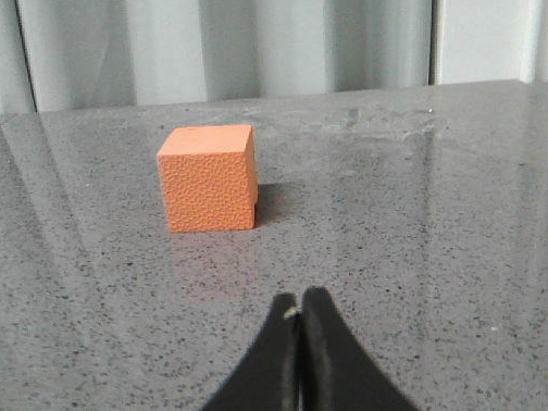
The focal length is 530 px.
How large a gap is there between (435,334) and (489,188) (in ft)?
0.623

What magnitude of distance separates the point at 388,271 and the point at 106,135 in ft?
1.347

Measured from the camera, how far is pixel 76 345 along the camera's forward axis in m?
0.283

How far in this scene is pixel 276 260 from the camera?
34.3 centimetres

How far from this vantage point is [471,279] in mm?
308

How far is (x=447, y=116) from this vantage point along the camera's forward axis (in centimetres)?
58.9

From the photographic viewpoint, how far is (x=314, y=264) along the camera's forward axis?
13.15 inches

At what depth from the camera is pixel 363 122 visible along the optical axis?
1.951ft

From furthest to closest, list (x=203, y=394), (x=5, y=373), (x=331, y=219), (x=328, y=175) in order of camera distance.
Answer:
(x=328, y=175) > (x=331, y=219) > (x=5, y=373) > (x=203, y=394)

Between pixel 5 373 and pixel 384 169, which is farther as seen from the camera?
pixel 384 169

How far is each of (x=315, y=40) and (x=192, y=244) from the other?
0.422 m

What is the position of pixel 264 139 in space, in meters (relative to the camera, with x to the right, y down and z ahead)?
(-0.010, -0.070, 0.563)

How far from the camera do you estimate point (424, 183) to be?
1.424 feet

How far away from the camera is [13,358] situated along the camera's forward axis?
27.9 cm

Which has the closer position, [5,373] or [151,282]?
[5,373]

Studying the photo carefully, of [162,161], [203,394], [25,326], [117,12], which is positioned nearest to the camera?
[203,394]

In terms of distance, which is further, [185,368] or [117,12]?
[117,12]

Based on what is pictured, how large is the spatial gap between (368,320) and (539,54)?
1.846ft

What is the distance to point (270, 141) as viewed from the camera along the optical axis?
559 millimetres

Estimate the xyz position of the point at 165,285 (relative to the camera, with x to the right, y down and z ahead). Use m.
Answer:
(-0.064, 0.048, 0.326)

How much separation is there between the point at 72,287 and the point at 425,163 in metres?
0.305

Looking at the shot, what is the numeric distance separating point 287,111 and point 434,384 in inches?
18.35

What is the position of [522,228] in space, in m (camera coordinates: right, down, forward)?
(0.167, 0.016, 0.356)
